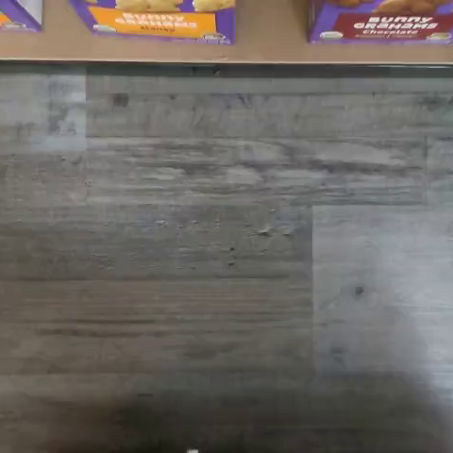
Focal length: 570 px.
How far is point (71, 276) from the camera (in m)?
0.625
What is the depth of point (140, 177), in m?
0.624
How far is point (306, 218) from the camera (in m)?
0.626
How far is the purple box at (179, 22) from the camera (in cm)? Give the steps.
Real size ≈ 13.6 cm
Edge pixels: (84, 22), (235, 22)
Size in the image = 235 − 84 = 151 px
Depth = focal length × real size / size in the image = 570 × 13.6 / 151 = 51.3 cm
